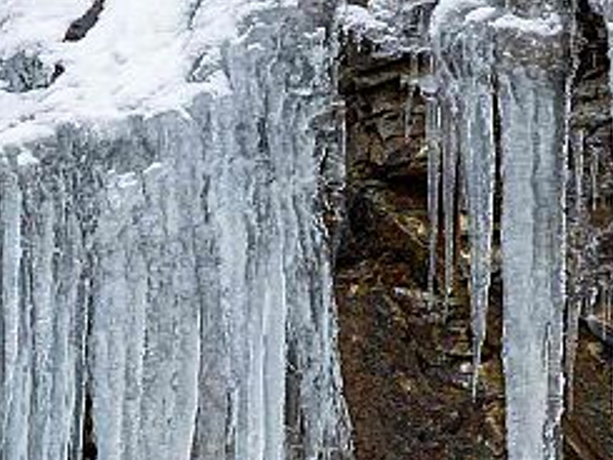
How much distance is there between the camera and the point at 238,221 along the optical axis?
9420 millimetres

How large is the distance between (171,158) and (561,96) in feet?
8.44

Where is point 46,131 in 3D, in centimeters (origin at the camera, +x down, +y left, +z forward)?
(-65, 173, 1004)

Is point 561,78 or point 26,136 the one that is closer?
point 561,78

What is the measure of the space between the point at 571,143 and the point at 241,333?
242 centimetres

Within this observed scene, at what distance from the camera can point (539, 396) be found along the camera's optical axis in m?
8.50

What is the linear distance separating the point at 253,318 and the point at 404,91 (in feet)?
5.63

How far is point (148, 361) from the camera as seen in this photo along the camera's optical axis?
31.8ft

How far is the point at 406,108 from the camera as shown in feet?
29.6

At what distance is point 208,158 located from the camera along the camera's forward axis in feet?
31.1

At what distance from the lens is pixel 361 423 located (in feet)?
31.4

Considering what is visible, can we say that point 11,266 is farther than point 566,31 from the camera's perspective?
Yes

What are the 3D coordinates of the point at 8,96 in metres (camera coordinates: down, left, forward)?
(-0.95, 2.12, 10.80)

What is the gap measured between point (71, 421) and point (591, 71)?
4.16m

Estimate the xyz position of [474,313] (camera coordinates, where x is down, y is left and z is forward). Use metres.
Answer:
(0.49, -0.99, 8.65)

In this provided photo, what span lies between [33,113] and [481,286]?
139 inches

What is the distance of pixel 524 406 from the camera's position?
8.49 metres

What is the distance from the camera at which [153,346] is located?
968 cm

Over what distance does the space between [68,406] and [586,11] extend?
169 inches

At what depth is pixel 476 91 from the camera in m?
8.59
